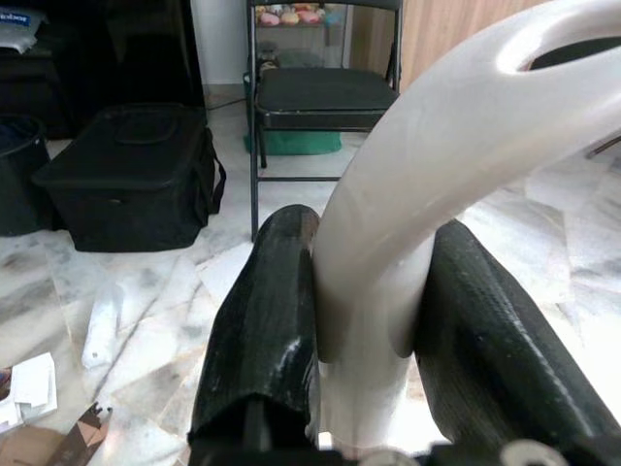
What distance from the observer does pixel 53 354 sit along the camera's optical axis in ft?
2.696

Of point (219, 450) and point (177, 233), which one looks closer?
point (219, 450)

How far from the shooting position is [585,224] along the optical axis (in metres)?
1.215

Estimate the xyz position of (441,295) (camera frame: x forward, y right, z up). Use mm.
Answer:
(63, 20, -11)

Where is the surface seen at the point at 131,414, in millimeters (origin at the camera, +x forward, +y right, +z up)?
(745, -352, -361)

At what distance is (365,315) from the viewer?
66 millimetres

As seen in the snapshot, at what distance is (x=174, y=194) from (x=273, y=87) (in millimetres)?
362

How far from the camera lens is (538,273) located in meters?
1.054

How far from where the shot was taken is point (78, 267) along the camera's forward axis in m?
0.991

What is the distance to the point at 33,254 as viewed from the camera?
1016 mm

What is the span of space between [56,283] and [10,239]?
0.244 meters

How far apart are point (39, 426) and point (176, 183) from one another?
0.549m

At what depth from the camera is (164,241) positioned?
102.8 cm

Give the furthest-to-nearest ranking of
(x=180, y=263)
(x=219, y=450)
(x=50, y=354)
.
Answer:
(x=180, y=263), (x=50, y=354), (x=219, y=450)

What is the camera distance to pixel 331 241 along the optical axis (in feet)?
0.212

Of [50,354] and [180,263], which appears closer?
[50,354]

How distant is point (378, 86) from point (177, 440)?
35.87 inches

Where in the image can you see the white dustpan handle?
(436,146)
